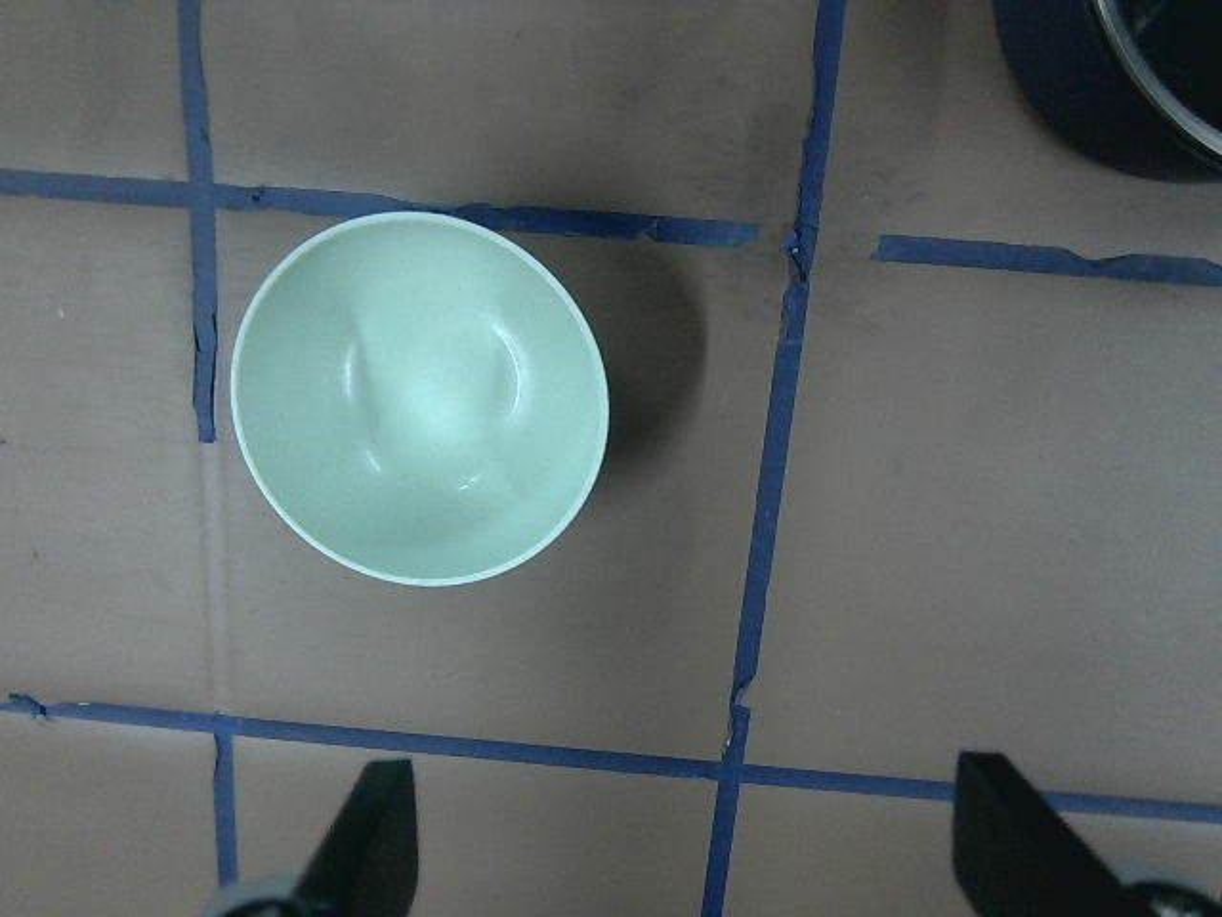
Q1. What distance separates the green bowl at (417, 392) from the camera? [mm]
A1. I'd estimate 358 millimeters.

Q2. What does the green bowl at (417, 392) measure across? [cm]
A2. About 13.2 centimeters across.

